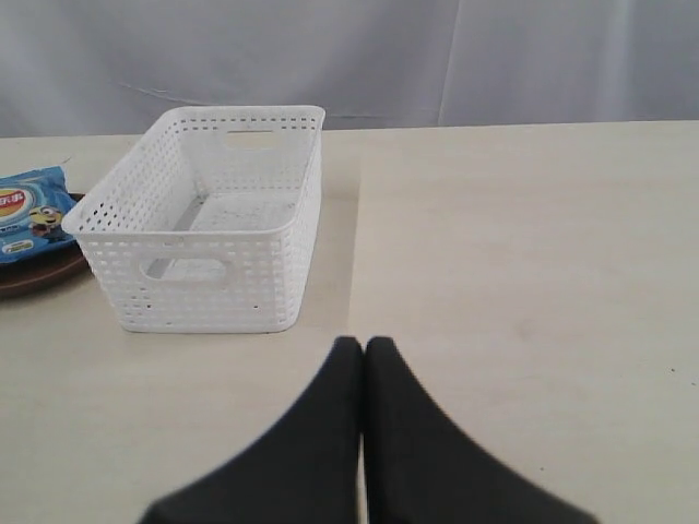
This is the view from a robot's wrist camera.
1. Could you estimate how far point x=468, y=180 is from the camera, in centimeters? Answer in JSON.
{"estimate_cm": 55.8}
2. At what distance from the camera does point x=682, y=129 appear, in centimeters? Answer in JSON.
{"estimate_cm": 63.7}
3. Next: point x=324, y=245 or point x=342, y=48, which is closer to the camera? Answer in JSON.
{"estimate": "point x=324, y=245"}
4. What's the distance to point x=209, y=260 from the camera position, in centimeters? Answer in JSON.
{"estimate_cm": 46.0}
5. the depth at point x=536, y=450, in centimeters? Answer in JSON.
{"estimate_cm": 30.1}
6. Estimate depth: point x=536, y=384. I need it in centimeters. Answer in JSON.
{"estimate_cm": 33.9}
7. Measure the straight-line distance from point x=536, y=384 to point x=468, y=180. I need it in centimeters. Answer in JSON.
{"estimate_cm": 26.7}
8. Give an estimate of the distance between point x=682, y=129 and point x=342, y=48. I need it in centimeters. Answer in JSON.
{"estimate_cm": 56.3}
